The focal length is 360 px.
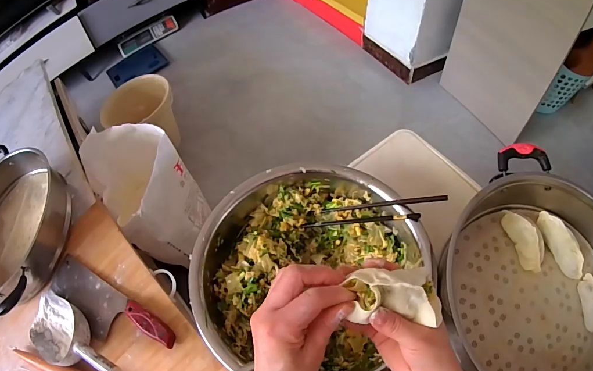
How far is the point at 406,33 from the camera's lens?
4.027 feet

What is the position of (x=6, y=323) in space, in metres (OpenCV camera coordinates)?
(-0.622, 0.244, 0.526)

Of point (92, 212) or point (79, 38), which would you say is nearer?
point (92, 212)

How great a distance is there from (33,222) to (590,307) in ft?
3.473

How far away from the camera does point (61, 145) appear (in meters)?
0.778

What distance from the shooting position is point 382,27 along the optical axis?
1.313 meters

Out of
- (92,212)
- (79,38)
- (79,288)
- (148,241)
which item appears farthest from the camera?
(79,38)

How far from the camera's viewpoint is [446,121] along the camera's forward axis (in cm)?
126.8

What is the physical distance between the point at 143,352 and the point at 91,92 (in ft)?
4.781

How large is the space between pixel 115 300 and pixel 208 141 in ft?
2.832

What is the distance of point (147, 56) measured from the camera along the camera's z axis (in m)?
1.596

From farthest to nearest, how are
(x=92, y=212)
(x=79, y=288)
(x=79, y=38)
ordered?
(x=79, y=38) → (x=92, y=212) → (x=79, y=288)

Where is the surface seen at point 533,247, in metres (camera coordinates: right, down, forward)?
(0.341, 0.075, 0.428)

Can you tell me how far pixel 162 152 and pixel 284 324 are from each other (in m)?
0.539

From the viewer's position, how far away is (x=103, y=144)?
713 millimetres

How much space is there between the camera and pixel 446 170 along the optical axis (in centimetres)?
64.1

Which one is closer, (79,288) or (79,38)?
(79,288)

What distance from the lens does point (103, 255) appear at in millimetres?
576

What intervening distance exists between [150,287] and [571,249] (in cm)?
67.1

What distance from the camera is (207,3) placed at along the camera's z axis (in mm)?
1701

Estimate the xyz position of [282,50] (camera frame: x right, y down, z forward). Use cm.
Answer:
(-7.2, -64.0, 161.1)

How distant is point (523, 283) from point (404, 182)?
0.281 m
